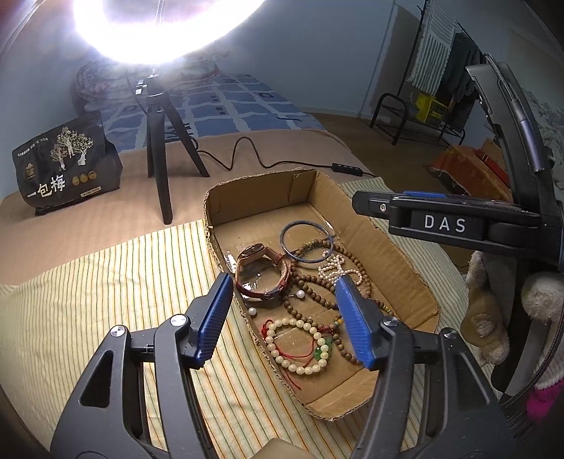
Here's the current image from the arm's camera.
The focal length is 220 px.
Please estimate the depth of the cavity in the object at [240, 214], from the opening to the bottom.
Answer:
Approximately 5.8 cm
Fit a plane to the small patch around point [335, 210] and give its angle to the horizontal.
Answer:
Approximately 83 degrees
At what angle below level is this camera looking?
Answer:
Approximately 47 degrees
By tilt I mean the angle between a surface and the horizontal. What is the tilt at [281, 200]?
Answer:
Approximately 81 degrees
